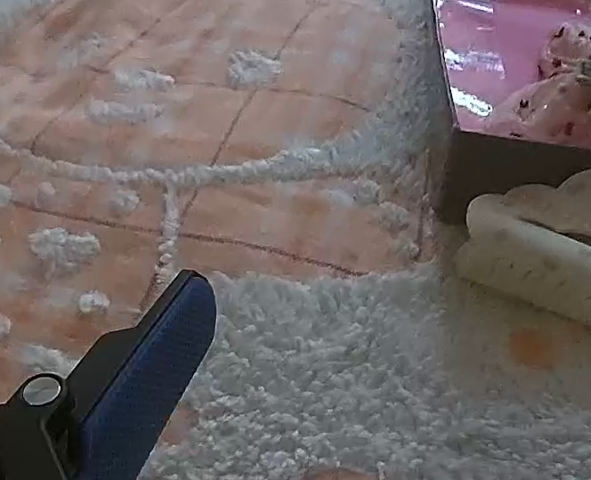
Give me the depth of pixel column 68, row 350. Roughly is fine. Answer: Somewhere near 15cm.
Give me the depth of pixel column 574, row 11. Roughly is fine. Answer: Somewhere near 26cm.
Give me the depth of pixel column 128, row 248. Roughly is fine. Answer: Somewhere near 17cm.
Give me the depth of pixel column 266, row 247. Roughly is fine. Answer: Somewhere near 17cm.
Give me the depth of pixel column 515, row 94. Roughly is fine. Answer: Somewhere near 20cm.
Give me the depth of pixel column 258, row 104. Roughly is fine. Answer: Somewhere near 21cm.
